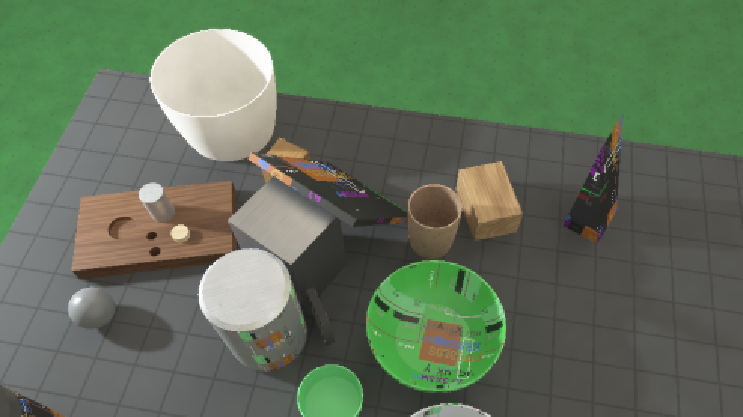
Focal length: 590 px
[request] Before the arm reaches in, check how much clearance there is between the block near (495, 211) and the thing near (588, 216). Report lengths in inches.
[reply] 2.0
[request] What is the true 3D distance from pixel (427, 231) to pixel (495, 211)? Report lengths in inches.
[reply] 3.3
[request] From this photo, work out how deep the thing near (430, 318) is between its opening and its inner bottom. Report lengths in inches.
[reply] 1.6
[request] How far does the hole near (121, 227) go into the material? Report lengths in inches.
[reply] 0.2
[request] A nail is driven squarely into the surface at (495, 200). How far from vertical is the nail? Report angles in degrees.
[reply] 0
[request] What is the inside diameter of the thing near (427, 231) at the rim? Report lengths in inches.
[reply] 1.9
